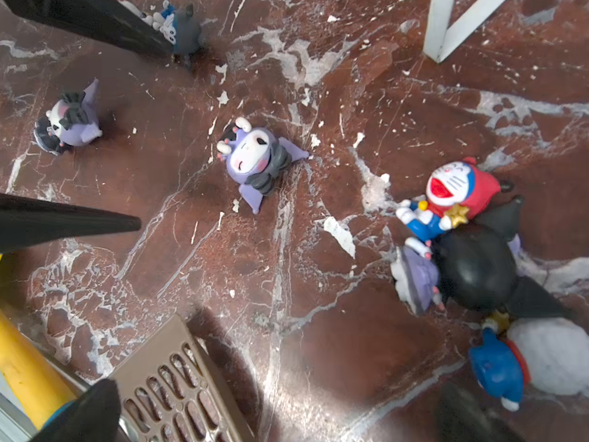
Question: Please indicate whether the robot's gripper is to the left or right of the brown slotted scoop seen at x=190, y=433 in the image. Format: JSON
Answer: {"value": "right"}

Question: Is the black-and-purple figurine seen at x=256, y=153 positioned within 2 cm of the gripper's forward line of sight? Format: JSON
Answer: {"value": false}

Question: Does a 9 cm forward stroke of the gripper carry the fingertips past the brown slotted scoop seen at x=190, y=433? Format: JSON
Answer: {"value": true}

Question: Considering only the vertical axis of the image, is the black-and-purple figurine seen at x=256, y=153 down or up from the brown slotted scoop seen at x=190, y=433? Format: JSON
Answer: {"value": "up"}

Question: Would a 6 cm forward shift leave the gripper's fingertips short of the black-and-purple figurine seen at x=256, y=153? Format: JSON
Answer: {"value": true}

